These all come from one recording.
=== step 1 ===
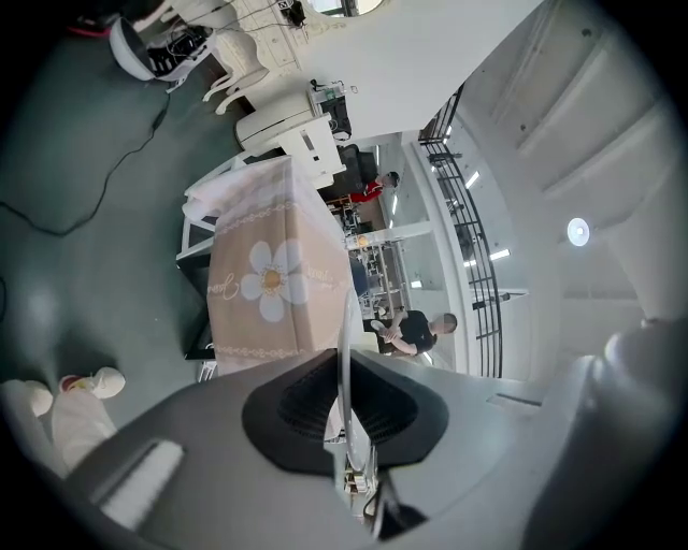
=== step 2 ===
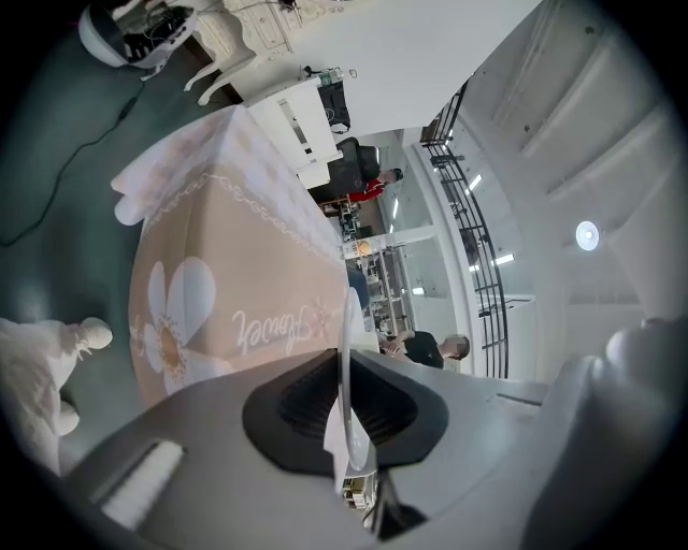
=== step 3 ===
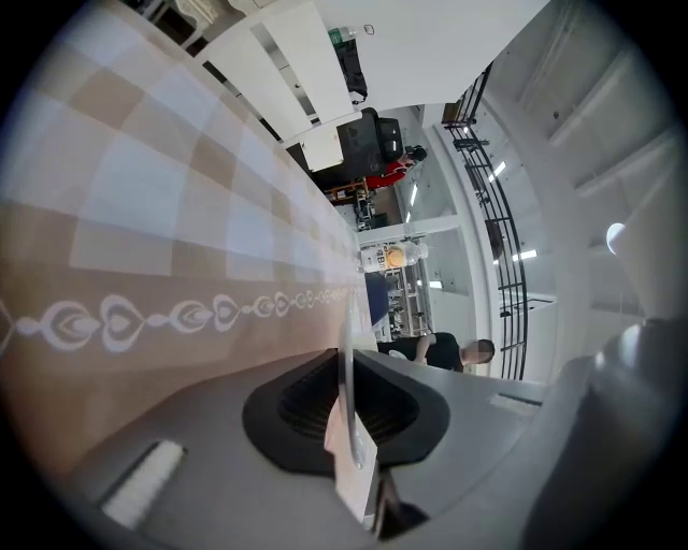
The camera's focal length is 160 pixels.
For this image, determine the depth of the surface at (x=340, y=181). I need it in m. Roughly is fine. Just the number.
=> 1.1
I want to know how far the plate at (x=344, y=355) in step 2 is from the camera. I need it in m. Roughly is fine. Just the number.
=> 0.1
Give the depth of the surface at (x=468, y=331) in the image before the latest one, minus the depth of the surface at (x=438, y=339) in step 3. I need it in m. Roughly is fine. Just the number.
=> 1.4
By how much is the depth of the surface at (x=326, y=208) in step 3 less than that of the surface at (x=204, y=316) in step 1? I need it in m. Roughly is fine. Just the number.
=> 0.4
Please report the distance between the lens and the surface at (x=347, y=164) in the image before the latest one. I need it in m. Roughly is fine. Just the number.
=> 1.2
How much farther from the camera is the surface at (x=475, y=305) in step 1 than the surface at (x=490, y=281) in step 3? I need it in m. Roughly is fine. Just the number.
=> 0.7
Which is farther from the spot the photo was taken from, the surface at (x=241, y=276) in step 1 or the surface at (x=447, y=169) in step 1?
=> surface at (x=447, y=169) in step 1
